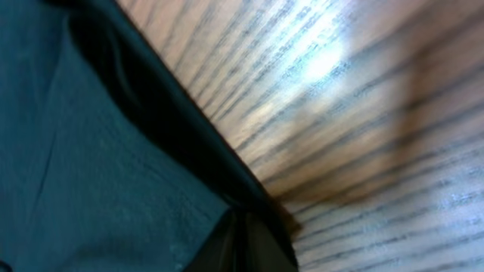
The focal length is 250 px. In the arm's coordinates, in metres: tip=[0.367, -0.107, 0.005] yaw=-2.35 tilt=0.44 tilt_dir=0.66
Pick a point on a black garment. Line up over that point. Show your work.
Black garment: at (125, 177)
Spot straight below the gripper: (251, 206)
Offset right in the picture ≈ -0.076 m
Offset up in the picture ≈ -0.007 m (measured in the arm's xy plane; from this camera angle, the point appears above the landing spot)
Picture right, in the arm's axes = (cos(yaw), sin(yaw)) = (cos(-2.35), sin(-2.35)) = (-0.703, -0.711)
Picture up, in the arm's axes = (-sin(yaw), cos(yaw)) = (0.711, -0.703)
Move = offset right · picture right + offset up · picture up = -0.076 · (-0.703, -0.711) + (-0.007) · (0.711, -0.703) = (0.048, 0.059) m
Goal = tip + move = (0.367, -0.107) + (0.048, 0.059) = (0.415, -0.048) m
Distance to move = √(0.048² + 0.059²) = 0.076 m
Lined up before the move (within 0.02 m)? 0.076 ≥ 0.02, so no
